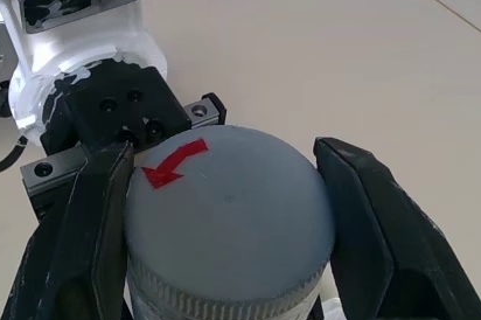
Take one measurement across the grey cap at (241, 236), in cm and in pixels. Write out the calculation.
True span ≈ 4.7 cm
Edge pixels: (126, 236), (334, 236)
Span in pixels = 334 - 126 = 208 px
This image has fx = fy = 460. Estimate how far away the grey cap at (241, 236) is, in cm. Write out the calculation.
Depth = focal length × true span / span in pixels = 460 × 4.7 / 208 = 10.4 cm
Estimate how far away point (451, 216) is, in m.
0.35
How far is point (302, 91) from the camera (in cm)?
45.2
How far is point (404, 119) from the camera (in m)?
0.42
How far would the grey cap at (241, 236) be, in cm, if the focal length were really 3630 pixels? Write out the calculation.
Depth = focal length × true span / span in pixels = 3630 × 4.7 / 208 = 82.0 cm
